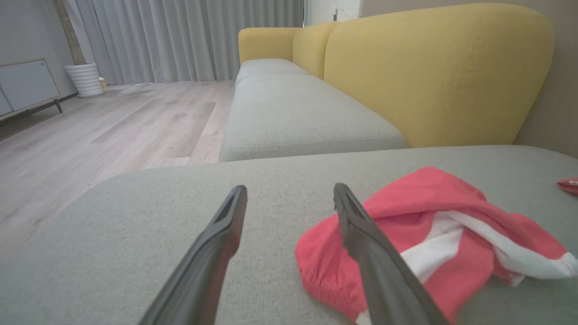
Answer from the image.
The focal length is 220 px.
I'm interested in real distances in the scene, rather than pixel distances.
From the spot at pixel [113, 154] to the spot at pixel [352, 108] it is 138 centimeters.
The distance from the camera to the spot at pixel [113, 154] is 129 centimeters.
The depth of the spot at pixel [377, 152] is 48 centimeters.
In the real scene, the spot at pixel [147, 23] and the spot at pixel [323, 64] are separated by 295 centimeters, point to point.
